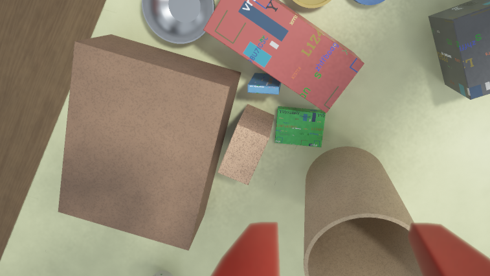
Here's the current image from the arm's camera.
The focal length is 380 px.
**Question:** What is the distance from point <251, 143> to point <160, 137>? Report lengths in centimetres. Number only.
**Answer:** 11.0

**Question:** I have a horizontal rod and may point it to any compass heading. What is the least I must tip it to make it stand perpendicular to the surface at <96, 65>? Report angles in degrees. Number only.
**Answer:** 90

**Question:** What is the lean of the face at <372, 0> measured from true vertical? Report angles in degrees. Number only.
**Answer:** 90

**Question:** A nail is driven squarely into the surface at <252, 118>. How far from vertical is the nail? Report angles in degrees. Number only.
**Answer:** 90

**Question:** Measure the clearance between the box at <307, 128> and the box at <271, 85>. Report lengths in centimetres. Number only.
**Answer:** 3.4

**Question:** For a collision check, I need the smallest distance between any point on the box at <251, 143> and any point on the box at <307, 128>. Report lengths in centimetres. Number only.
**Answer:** 0.4

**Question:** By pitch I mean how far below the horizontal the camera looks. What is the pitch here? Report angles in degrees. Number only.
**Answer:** 68

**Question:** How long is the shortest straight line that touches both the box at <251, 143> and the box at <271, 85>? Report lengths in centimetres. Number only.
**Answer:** 3.5

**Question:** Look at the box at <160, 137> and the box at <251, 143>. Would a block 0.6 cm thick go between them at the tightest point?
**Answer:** yep

